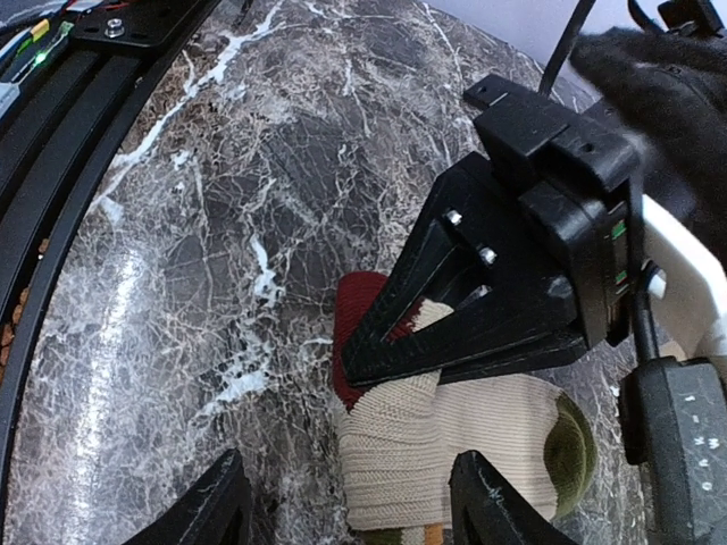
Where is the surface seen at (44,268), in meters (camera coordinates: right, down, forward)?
(-0.122, -0.002, 0.122)

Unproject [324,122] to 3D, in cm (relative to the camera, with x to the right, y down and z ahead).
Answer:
(-1.6, -8.7, 21.1)

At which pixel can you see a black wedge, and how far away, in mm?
[375,358], 124 mm

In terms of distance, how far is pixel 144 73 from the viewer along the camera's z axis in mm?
188

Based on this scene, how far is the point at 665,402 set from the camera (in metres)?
0.063

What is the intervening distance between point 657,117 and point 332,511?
0.576ft

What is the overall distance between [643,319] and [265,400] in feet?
0.418

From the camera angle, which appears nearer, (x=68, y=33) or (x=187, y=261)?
(x=187, y=261)

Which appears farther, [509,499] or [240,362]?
[240,362]

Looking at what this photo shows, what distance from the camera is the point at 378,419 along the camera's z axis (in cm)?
11.7

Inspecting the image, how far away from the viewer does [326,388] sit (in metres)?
0.144

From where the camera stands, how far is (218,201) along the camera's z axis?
0.164 metres

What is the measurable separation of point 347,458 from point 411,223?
4.86 inches

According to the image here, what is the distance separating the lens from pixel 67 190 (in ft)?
0.459

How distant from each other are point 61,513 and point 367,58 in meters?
0.318

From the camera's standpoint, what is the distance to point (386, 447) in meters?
0.113

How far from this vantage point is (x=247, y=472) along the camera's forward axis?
0.120 m

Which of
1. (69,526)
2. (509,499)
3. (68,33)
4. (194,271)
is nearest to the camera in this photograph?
(509,499)
